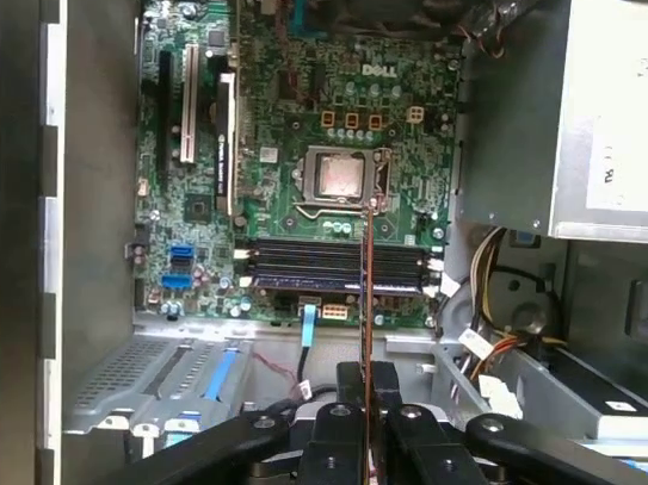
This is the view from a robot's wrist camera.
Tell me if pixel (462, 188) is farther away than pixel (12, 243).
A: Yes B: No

A

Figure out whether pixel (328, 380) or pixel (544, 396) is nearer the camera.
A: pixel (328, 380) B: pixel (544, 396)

B

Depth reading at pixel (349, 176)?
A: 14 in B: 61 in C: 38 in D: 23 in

A

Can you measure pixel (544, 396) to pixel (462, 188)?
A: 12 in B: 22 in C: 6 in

C

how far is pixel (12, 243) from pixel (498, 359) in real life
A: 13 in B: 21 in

A

